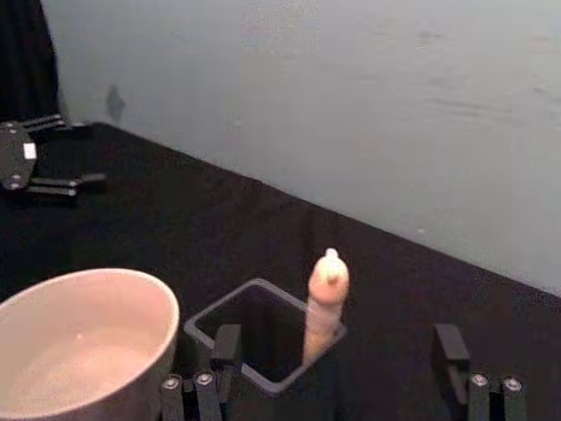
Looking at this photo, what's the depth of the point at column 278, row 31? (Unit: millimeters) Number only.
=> 549
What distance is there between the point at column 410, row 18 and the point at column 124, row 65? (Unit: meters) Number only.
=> 0.538
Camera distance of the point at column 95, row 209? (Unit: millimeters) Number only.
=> 620
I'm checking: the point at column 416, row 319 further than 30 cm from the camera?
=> yes
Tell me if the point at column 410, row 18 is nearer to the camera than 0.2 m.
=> no
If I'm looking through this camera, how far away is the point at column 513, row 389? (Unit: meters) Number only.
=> 0.128
